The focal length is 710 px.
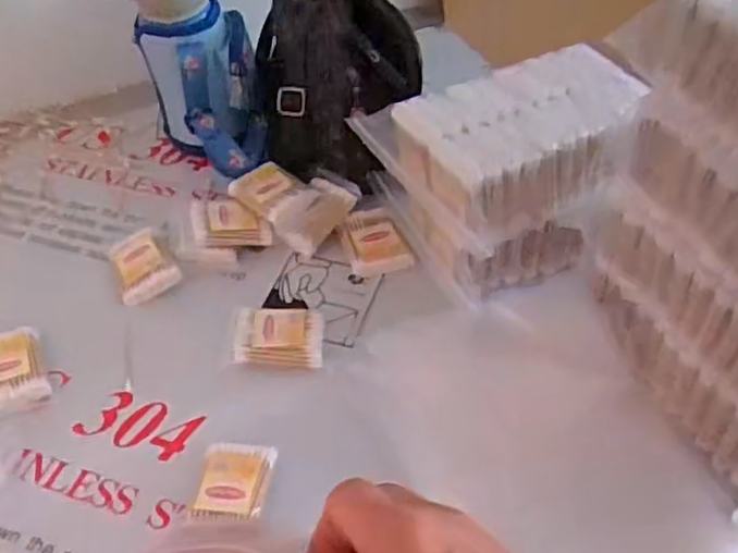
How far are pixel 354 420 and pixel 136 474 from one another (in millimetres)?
173

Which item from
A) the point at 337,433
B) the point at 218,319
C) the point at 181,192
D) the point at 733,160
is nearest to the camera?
the point at 733,160

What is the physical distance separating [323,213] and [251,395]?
0.190 meters

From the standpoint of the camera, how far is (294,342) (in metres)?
0.598

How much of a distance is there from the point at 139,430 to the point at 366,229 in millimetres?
275

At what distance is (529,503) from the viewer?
1.743 ft

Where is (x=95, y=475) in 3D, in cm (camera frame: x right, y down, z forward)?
(-20.8, 15.1, 54.3)

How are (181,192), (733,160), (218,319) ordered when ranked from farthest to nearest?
(181,192)
(218,319)
(733,160)

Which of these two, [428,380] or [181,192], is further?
[181,192]

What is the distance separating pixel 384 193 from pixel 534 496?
30.6cm

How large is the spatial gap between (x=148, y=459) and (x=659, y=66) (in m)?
0.453

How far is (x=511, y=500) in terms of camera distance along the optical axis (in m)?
0.538

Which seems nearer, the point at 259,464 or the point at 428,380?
the point at 259,464

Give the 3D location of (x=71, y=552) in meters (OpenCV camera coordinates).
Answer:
(-0.208, 0.193, 0.499)

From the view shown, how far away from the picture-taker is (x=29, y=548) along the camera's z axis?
0.502 metres

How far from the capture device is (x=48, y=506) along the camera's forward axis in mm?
526

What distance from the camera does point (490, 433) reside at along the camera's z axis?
55.9cm

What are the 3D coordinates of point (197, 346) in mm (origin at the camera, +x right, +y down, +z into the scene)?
(-150, 61, 625)

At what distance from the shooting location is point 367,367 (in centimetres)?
60.0

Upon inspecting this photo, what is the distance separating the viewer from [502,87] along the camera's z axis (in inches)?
23.43

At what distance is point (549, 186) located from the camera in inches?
22.67

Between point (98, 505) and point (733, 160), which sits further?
point (98, 505)

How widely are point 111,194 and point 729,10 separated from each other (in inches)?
23.65
